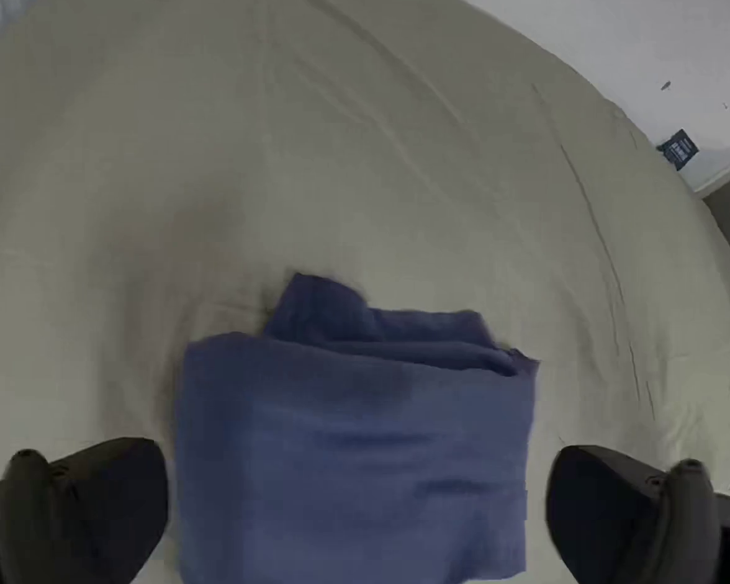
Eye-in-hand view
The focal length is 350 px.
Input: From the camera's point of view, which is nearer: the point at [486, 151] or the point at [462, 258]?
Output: the point at [462, 258]
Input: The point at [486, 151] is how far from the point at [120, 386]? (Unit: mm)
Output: approximately 398 millimetres
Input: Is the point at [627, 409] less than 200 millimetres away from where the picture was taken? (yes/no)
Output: no
